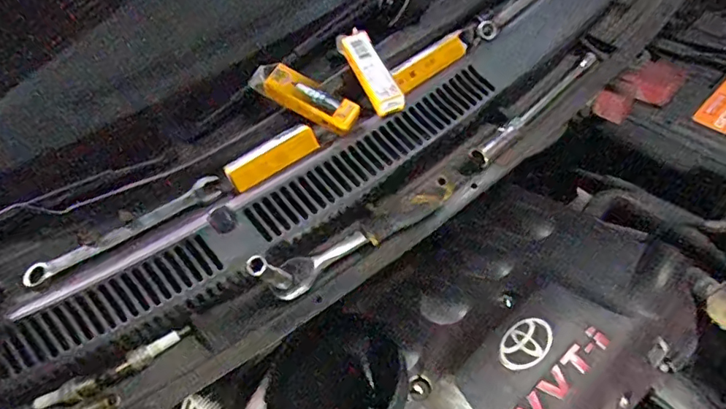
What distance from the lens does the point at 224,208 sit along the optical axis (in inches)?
17.11

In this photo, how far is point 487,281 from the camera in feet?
1.962

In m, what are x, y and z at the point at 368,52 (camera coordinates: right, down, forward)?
(0.005, -0.142, 0.481)

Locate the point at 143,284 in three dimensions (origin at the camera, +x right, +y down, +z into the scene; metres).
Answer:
(-0.176, 0.064, 0.411)

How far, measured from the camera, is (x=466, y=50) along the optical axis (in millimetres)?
536

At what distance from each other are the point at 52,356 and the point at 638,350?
0.545 meters

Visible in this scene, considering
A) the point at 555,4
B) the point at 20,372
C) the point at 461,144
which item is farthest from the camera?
the point at 555,4

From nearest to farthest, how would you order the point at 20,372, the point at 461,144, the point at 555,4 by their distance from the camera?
the point at 20,372 < the point at 461,144 < the point at 555,4

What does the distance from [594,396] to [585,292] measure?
0.114m

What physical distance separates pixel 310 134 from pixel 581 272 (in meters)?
0.352

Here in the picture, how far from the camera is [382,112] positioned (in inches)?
18.44

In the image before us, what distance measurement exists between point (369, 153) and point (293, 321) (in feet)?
0.533

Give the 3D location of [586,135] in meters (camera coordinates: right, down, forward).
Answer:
(0.294, -0.091, 0.672)

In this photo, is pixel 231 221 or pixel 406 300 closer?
pixel 231 221

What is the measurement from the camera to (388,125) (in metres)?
0.477

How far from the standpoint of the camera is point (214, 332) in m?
0.432

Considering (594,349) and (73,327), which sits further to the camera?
(594,349)

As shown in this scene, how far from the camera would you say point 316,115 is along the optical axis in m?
0.466

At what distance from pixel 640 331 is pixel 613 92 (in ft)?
0.954

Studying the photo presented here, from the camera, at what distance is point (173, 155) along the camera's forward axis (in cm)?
49.5

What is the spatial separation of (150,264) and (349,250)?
164mm

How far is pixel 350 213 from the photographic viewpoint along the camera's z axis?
1.473 feet
